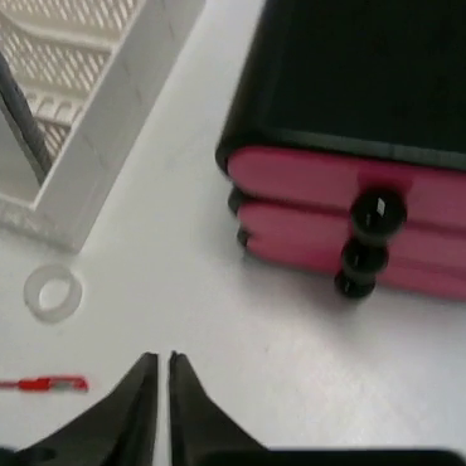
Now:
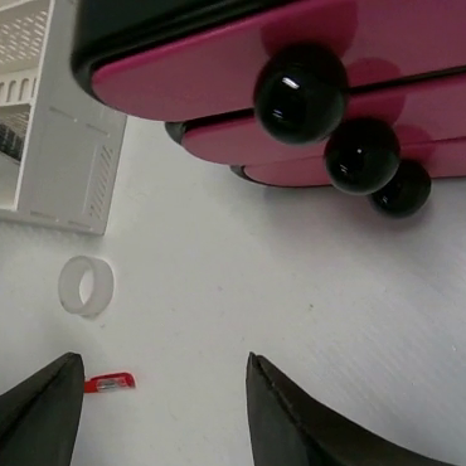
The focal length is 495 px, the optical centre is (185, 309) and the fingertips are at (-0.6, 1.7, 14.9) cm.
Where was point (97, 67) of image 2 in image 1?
[238, 147]
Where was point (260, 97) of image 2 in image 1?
[358, 210]
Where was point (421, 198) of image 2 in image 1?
[367, 293]
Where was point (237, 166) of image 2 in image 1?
[244, 234]
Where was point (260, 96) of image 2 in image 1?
[358, 209]
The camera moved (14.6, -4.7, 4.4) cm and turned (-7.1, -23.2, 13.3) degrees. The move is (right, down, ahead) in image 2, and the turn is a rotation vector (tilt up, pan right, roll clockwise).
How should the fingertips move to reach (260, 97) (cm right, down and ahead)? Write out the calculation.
Match in image 1: (358, 210)
Lens distortion: small
Corrected for the turn = (358, 210) rotated by (7.1, 23.2, -13.3) degrees = (602, 29)
Shift in x = 602 − 260 = 342 px
Pixels from centre = 602 − 185 = 417 px
Depth = (focal length × move right − pixels from centre × move ahead) / shift = (495 × 14.6 − 417 × 4.4) / 342 = (7227 − 1834.8) / 342 = 5392.2 / 342 = 15.8 cm
Right of the camera = (x − centre x) × depth / focal length = (260 − 185) × 15.8 / 495 = 2.4 cm
Down from the camera = (y − centre y) × depth / focal length = (97 − 309) × 15.8 / 495 = -6.8 cm
From the fingertips = (right, down, depth) − fingertips = (2.4, -6.8, 15.8) − (-0.6, 1.7, 14.9) = (3.0, -8.5, 0.9) cm
Between the fingers? no
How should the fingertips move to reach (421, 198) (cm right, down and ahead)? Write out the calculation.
Match in image 1: (367, 293)
Lens distortion: small
Corrected for the turn = (367, 293) rotated by (7.1, 23.2, -13.3) degrees = (637, 134)
Shift in x = 637 − 421 = 216 px
Pixels from centre = 637 − 185 = 452 px
Depth = (focal length × move right − pixels from centre × move ahead) / shift = (495 × 14.6 − 452 × 4.4) / 216 = (7227 − 1988.8) / 216 = 5238.2 / 216 = 24.3 cm
Right of the camera = (x − centre x) × depth / focal length = (421 − 185) × 24.3 / 495 = 11.6 cm
Down from the camera = (y − centre y) × depth / focal length = (198 − 309) × 24.3 / 495 = -5.4 cm
From the fingertips = (right, down, depth) − fingertips = (11.6, -5.4, 24.3) − (-0.6, 1.7, 14.9) = (12.2, -7.1, 9.4) cm
Between the fingers? no
